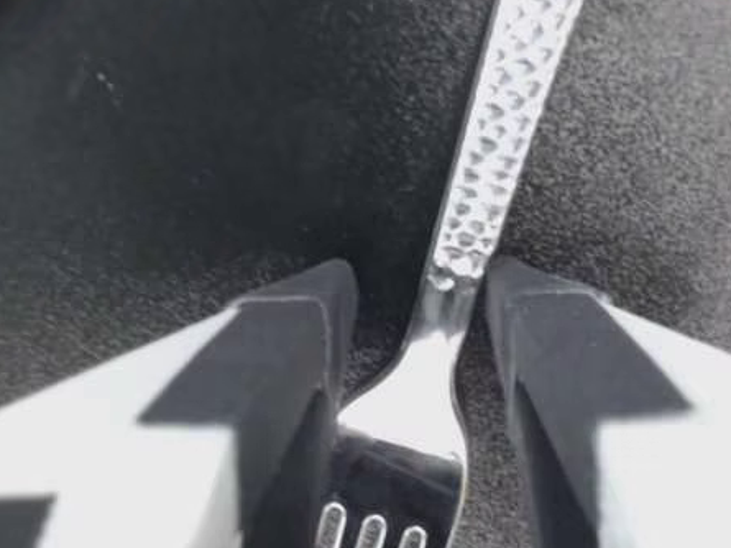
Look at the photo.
Prompt: what's the real distance point (x=431, y=420) to point (x=388, y=140)
Report lengths in inches. Digits only.
Response: 1.7

Prompt: what's the real distance point (x=677, y=269) to point (x=240, y=215)
Report lengths in inches. Digits only.
Response: 2.7

Prompt: what's the real distance point (x=524, y=186) to point (x=358, y=171)
Report lengths in inches. Digits only.
Response: 1.0

Prompt: what is distance of point (x=240, y=215) to the camera
Report lengths in inches. Digits only.
Response: 6.4

Prompt: From this vantage point, how far off is point (x=431, y=420) in inches? Digits only.
Response: 6.0

Prompt: How far from the camera would you say point (x=358, y=171) is in inches? Digits only.
Response: 6.3

Prompt: So is point (x=524, y=186) further from the camera than 10 in, would you say?
Response: no

